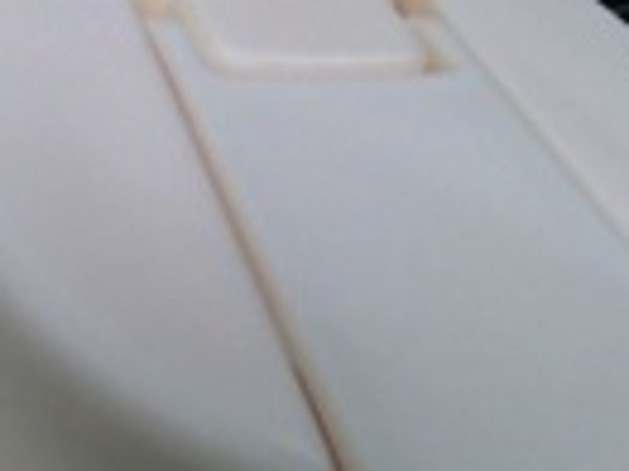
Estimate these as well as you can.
What distance is there between pixel (60, 391) and the lid at (319, 252)? Reply in plain English.
=> A straight line from pixel (60, 391) to the lid at (319, 252) would be 17 millimeters long.
What distance is there between pixel (396, 257) and pixel (309, 175)? Reply in plain English.
=> A straight line from pixel (396, 257) to pixel (309, 175) would be 7 millimeters long.
What distance is there between pixel (597, 430) and pixel (199, 391)? Reply in plain English.
=> A straight line from pixel (597, 430) to pixel (199, 391) would be 21 millimeters long.
What distance is there between pixel (496, 372) and pixel (410, 410)? Reply in plain English.
=> A straight line from pixel (496, 372) to pixel (410, 410) would be 6 millimeters long.
Tell me the distance from the camera to the lid at (319, 252). Reply in plain English.
=> By my estimate, the lid at (319, 252) is 59 millimeters from the camera.
